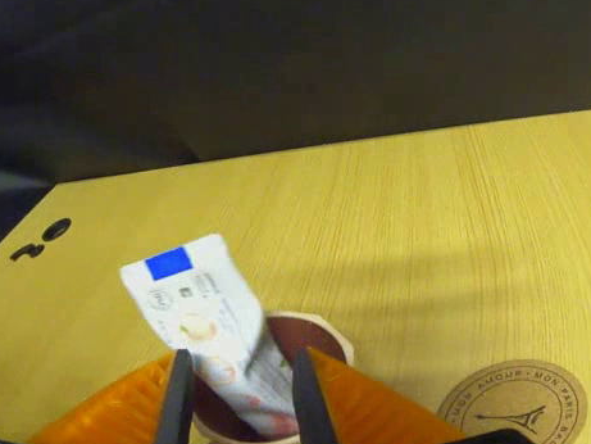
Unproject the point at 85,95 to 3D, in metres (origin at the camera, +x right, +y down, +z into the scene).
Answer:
(-0.245, -0.167, 0.417)

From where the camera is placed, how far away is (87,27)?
0.33 metres

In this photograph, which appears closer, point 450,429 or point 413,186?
point 450,429

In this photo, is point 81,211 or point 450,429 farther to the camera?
point 81,211

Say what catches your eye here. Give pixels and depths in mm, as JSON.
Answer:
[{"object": "white toothpaste tube", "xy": [209, 317], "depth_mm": 134}, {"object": "light cup", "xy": [330, 340], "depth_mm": 170}, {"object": "round brown coaster", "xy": [512, 407], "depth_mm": 192}, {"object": "wooden desktop", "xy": [553, 243], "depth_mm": 268}]

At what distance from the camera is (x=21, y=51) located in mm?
354

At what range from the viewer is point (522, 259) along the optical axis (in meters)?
0.27

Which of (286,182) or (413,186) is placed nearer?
(413,186)

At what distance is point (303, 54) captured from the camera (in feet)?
1.15

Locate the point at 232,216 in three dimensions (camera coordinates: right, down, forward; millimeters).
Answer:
(-66, -6, 430)

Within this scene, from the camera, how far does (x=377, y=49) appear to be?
1.107 feet

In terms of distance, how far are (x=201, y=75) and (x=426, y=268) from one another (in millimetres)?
295

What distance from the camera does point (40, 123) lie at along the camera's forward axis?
0.47 m

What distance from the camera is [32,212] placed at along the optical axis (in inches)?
24.55

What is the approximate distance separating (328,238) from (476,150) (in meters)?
0.18

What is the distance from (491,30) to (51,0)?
423 mm

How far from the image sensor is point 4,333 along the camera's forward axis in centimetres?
37.2

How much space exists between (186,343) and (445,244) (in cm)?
23.4
